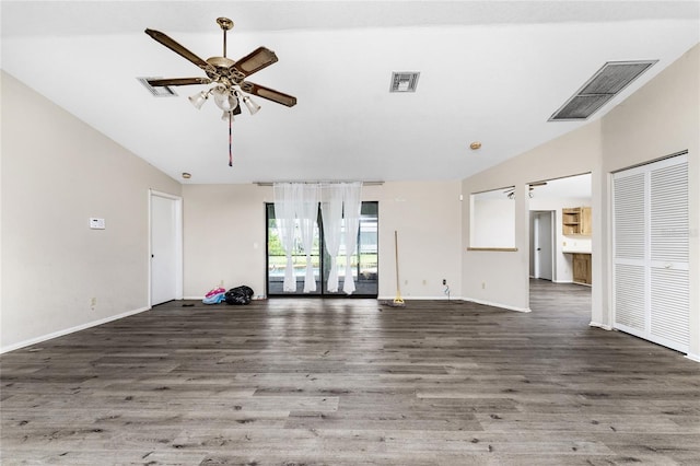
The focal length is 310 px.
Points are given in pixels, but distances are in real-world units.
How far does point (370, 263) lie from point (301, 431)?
4.31m

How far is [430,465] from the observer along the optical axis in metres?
1.58

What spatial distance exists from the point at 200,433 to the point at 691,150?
15.7ft

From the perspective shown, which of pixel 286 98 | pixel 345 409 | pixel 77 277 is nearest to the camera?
pixel 345 409

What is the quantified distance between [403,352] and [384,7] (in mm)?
3067

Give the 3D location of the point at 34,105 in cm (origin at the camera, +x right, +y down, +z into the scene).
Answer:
(-357, -144, 346)

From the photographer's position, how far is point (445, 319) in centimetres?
440

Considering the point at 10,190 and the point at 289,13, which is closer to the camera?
the point at 289,13

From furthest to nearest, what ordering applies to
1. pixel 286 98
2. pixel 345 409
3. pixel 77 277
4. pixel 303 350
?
1. pixel 77 277
2. pixel 303 350
3. pixel 286 98
4. pixel 345 409

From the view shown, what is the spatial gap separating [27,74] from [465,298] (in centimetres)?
680

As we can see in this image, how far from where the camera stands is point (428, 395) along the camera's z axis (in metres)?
2.25

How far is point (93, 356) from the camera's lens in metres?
3.07

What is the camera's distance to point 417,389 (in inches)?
92.0

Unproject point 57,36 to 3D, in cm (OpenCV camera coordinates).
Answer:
(-262, -176, 275)

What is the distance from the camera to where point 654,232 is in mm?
3426

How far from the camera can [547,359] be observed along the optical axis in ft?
9.62

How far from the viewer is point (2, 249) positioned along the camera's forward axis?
318cm

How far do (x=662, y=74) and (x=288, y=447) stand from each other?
4.84m

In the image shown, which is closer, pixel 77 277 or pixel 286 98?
pixel 286 98

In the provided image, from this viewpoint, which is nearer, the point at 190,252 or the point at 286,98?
the point at 286,98

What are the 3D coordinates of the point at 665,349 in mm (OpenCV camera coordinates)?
(3287, 1213, 3191)

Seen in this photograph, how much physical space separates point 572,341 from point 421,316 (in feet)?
6.04

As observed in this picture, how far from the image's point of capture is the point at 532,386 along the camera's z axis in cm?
238
